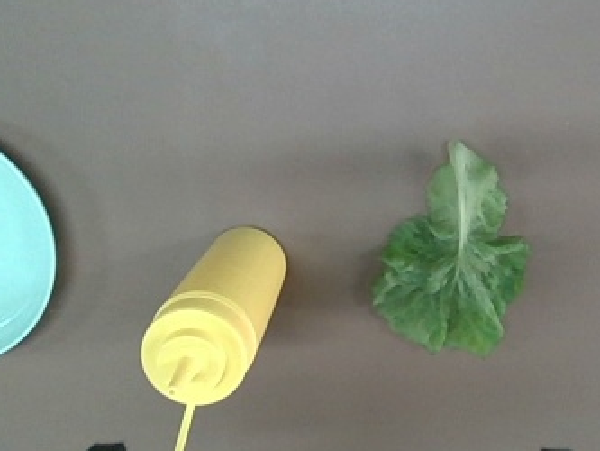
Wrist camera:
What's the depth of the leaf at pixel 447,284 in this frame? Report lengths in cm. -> about 54.5 centimetres
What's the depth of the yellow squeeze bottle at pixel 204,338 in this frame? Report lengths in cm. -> about 39.0 centimetres
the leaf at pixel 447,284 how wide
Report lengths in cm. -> about 10.9 centimetres
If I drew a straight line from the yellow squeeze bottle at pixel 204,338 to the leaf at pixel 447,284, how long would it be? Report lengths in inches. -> about 8.5 inches
